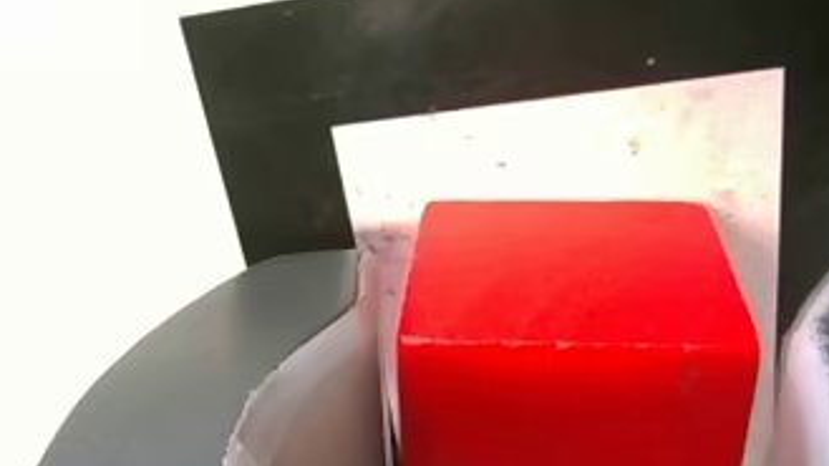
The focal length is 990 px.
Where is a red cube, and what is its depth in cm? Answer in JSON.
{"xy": [575, 371], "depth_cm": 10.6}
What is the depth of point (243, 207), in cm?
15.0
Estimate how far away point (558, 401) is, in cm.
10.9
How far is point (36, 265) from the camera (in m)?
0.161
